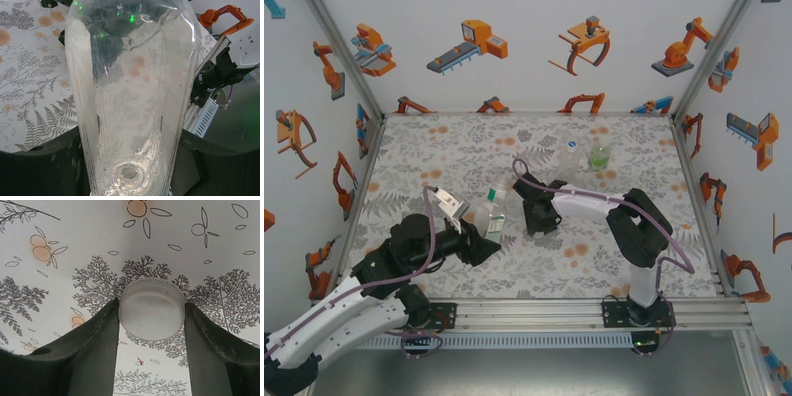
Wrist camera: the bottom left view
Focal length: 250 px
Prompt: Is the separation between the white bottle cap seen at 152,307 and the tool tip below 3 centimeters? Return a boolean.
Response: True

